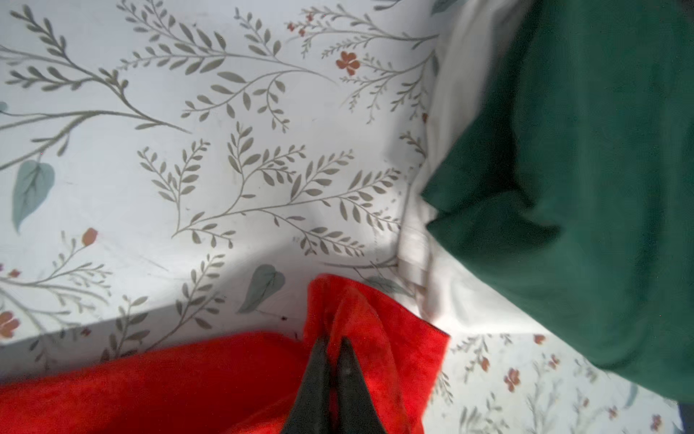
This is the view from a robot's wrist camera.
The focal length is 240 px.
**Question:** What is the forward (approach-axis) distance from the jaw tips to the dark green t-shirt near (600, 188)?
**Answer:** About 0.035 meters.

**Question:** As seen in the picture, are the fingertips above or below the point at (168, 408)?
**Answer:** The fingertips appear above the point at (168, 408) in the picture.

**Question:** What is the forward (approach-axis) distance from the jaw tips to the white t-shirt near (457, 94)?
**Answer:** About 0.096 meters.

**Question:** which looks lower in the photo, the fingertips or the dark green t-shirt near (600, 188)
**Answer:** The fingertips are lower in the photo.

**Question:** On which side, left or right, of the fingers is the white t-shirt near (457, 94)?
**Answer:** Should be right.

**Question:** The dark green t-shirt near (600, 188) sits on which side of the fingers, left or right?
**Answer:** Pretty sure it's right.

